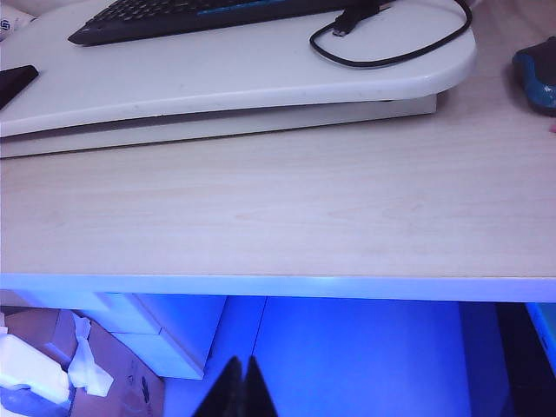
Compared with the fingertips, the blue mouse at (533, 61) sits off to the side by 8.0 in right.
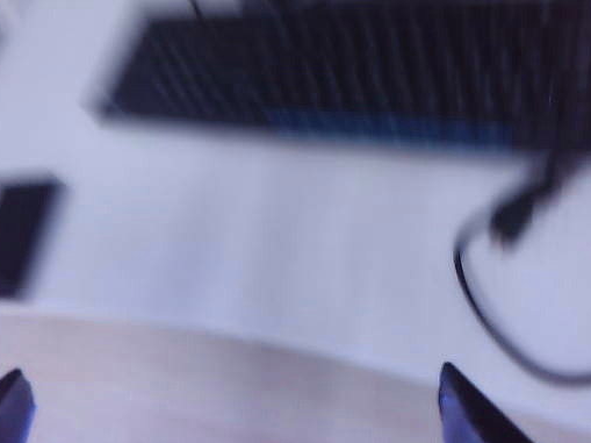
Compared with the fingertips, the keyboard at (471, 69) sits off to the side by 5.5 in right.
